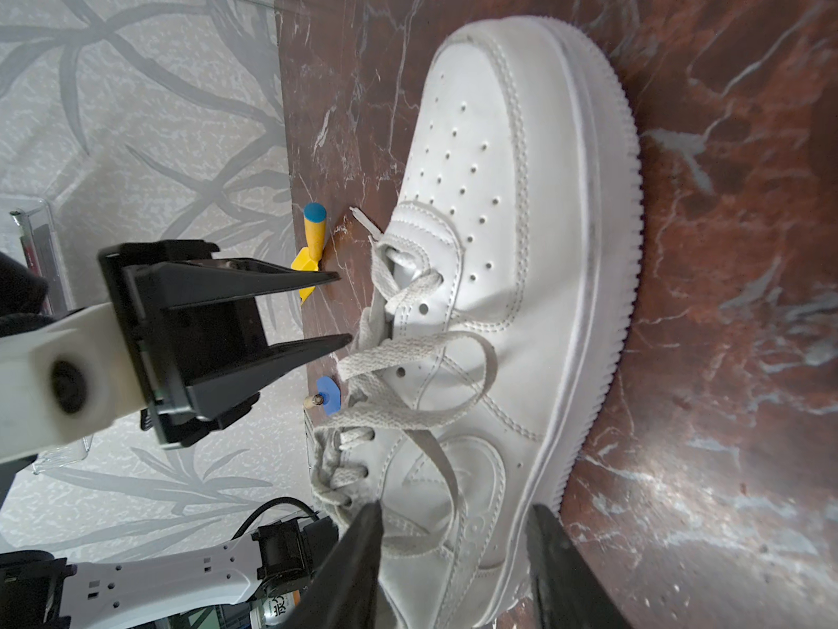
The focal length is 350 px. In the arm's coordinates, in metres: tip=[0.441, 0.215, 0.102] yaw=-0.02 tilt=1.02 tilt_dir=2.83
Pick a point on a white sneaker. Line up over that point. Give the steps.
White sneaker: at (506, 256)
Going straight down, the gripper lands at: (635, 423)
Error right in the image ~ -0.024 m
Error up in the image ~ 0.063 m
Image right, in the arm's axes = (cos(yaw), sin(yaw)) = (cos(-0.02), sin(-0.02)) = (1.000, -0.020)
Image up, in the arm's axes = (-sin(yaw), cos(yaw)) = (0.020, 1.000)
Move = error right * image right + error up * image up = -0.024 * (1.000, -0.020) + 0.063 * (0.020, 1.000) = (-0.023, 0.063) m
Goal = tip + move = (0.441, 0.215) + (-0.023, 0.063) = (0.418, 0.278) m
Distance to move = sqrt((-0.023)**2 + 0.063**2) = 0.067 m
Already lined up (within 0.02 m)? 0.067 >= 0.02, so no
